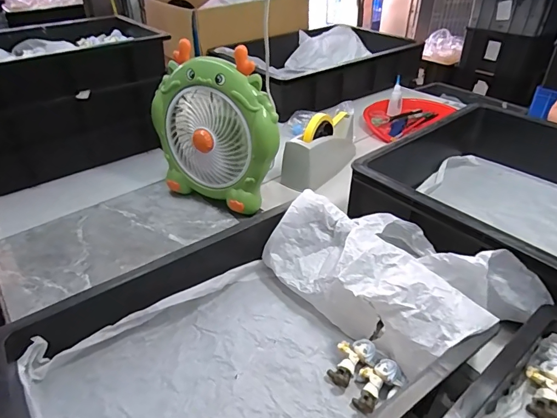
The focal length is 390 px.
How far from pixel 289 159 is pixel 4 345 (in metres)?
0.531

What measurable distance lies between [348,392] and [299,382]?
2.11 inches

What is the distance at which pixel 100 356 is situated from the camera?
0.464 metres

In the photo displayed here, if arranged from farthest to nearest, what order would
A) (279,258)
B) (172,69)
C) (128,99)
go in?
(128,99), (172,69), (279,258)

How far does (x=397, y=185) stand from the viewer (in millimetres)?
559

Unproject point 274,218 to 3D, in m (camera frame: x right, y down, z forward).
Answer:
(-0.006, 0.014, 0.556)

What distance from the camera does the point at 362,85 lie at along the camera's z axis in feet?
3.656

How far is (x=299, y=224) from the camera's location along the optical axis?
0.541 m

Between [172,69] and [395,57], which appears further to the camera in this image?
[395,57]

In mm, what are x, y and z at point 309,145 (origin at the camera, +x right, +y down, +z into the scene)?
(57, -120, 731)

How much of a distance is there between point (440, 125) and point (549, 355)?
0.432m

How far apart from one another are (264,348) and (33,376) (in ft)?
0.872

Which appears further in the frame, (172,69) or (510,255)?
(172,69)

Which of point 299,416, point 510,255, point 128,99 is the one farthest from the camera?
point 128,99

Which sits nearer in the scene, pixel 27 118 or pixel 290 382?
pixel 290 382

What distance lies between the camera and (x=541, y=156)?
0.747 metres

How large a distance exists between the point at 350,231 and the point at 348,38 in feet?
3.244

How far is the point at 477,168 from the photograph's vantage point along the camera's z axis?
2.633ft

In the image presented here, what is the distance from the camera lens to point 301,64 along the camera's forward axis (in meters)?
1.297

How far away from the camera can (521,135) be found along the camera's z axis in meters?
0.764

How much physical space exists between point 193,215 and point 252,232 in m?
0.210

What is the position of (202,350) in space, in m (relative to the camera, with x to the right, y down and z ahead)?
(-0.094, 0.173, 0.469)

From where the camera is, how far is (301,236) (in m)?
0.540
